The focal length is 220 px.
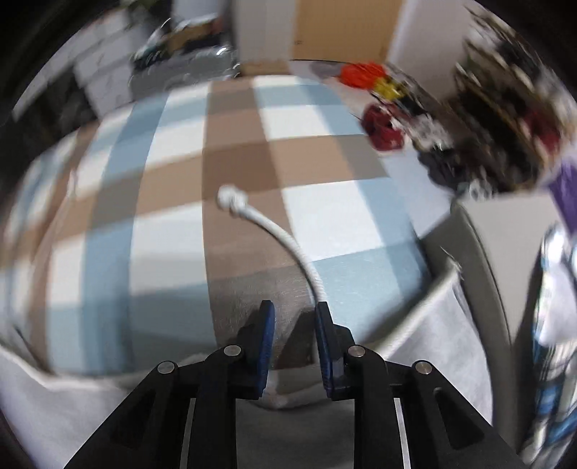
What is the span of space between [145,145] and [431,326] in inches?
12.10

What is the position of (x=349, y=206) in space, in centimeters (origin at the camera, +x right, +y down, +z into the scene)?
(4.3, -3.5, 16.8)

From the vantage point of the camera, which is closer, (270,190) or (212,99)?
(270,190)

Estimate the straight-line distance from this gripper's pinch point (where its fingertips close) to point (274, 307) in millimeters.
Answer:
13

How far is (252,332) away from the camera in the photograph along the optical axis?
0.093m

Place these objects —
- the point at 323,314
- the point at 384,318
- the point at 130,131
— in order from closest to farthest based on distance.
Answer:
the point at 323,314 < the point at 384,318 < the point at 130,131

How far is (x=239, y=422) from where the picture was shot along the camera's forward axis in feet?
0.312

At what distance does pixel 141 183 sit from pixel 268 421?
0.690 ft

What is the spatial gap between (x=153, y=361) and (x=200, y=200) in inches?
4.74

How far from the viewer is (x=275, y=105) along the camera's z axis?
8.69 inches

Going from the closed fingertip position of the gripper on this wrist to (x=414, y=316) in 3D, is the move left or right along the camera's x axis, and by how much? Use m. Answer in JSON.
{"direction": "right", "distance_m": 0.072}

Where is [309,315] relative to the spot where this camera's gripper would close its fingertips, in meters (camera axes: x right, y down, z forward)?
(0.008, 0.003, 0.001)

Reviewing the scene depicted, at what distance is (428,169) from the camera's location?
79.8 centimetres

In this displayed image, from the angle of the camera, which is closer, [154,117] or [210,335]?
[210,335]

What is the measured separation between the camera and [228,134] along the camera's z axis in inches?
7.59

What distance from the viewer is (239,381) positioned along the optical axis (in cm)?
6.5

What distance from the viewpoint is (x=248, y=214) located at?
0.155m

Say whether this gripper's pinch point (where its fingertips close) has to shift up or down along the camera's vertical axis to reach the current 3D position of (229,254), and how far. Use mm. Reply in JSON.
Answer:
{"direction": "up", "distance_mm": 34}

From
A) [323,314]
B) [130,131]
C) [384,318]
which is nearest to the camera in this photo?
[323,314]

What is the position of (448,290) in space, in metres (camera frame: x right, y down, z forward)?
(0.106, 0.027, 0.127)

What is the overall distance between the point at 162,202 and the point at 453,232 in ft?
0.740

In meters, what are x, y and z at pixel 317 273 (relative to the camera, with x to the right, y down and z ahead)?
(0.014, 0.015, 0.141)

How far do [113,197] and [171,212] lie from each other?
0.079 metres

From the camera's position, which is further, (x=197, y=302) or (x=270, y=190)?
(x=270, y=190)

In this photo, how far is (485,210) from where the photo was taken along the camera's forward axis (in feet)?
0.382

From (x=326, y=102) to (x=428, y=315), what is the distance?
0.259 metres

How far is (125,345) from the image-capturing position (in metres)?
0.108
